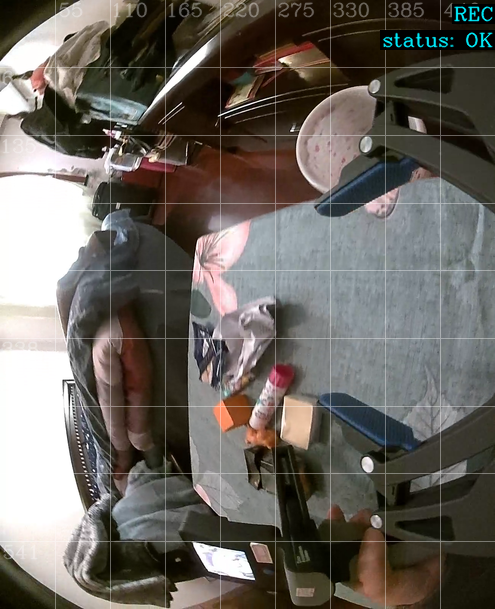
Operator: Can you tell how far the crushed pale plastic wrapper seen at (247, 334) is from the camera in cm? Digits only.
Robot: 23.6
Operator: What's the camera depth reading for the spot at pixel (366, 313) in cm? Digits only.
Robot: 17.5
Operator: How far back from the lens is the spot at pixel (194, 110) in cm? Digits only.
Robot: 65.2
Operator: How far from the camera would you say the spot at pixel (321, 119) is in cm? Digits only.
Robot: 31.0
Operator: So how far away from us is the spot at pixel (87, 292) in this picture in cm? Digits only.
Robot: 47.0
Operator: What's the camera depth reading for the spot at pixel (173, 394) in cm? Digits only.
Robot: 64.7
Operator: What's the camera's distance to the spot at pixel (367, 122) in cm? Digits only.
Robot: 30.4
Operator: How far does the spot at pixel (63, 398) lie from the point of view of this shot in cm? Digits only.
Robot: 191.6
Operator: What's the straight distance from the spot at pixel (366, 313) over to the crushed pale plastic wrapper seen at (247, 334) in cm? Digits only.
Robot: 11.8
